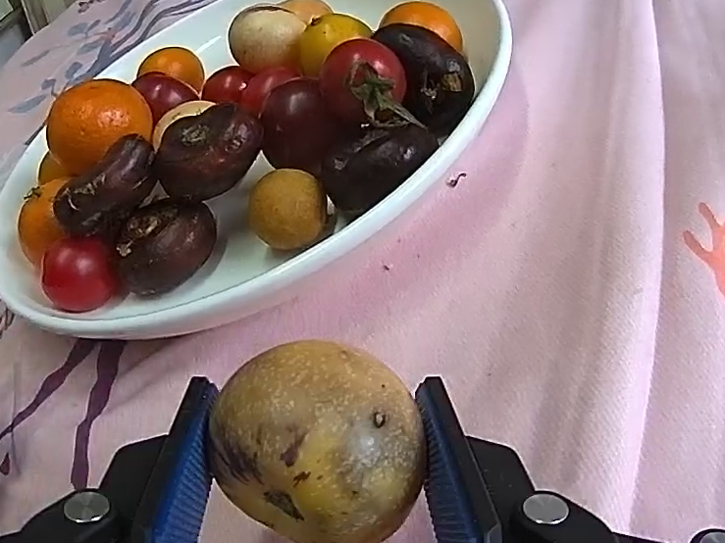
What's the minimum gripper opening that fits around the yellow-brown speckled passion fruit located at column 317, row 433?
[A] 27 millimetres
[B] 40 millimetres
[C] 18 millimetres
Answer: B
Compute the depth of the red tomato located at column 77, row 266 in camera coordinates.
[A] 210 millimetres
[B] 54 millimetres
[C] 27 millimetres
[D] 106 millimetres
Answer: A
Distance of the red tomato located at column 77, row 266 relative to the yellow-brown speckled passion fruit located at column 317, row 433?
[A] 145 millimetres
[B] 96 millimetres
Answer: A
